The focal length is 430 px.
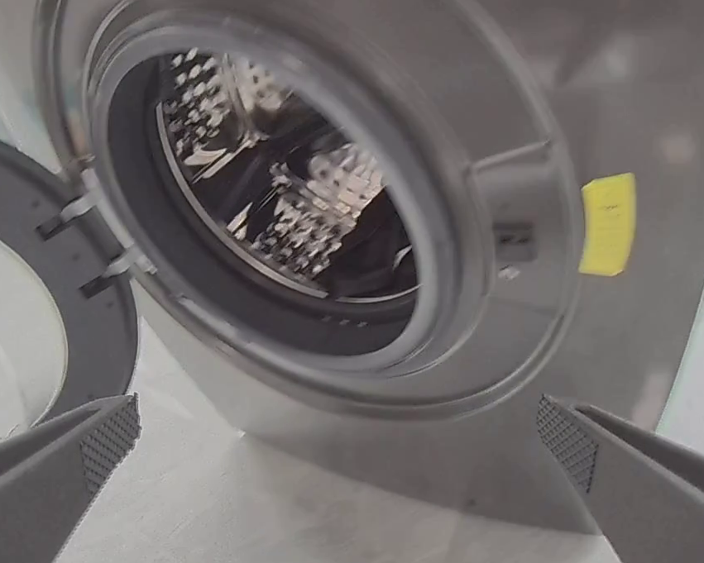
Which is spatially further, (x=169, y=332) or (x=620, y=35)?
(x=169, y=332)

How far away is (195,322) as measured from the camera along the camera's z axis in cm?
48.5

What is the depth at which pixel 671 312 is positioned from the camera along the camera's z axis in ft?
0.640

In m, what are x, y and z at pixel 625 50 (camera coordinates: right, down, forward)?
(0.099, -0.076, 0.122)

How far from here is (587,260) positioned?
0.194 meters

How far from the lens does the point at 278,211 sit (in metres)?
0.638

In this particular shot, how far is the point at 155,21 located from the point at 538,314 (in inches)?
10.96

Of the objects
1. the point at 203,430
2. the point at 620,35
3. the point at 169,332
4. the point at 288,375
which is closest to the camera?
the point at 620,35

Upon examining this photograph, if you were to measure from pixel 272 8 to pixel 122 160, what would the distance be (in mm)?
239

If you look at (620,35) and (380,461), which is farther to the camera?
(380,461)

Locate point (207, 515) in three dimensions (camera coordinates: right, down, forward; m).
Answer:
(-0.219, 0.379, 0.638)

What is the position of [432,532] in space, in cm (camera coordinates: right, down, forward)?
(10.5, 33.3, 53.9)

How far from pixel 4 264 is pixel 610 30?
49.2cm

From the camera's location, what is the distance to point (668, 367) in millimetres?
223

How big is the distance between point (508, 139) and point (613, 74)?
0.052 m

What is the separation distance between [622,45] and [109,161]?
0.371 metres

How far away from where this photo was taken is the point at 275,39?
0.182 m

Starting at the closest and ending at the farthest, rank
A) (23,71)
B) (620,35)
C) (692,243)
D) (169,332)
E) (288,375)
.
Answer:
(620,35) → (692,243) → (23,71) → (288,375) → (169,332)

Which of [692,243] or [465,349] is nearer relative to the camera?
[692,243]

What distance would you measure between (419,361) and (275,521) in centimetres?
44.1

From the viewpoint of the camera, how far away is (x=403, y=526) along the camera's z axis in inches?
21.93

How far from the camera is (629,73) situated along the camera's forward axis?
12.8cm

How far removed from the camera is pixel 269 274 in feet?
1.551
